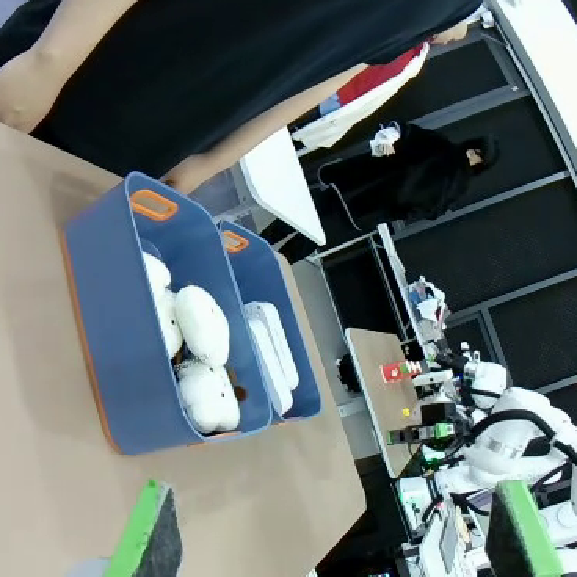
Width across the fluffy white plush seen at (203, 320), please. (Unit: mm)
48 millimetres
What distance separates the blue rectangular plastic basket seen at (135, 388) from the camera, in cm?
49 centimetres
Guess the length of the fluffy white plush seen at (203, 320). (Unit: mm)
97 millimetres
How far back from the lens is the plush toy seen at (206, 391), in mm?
622 millimetres
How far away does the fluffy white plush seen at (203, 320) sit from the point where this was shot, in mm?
605 millimetres
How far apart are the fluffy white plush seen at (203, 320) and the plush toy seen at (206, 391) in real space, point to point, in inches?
3 inches
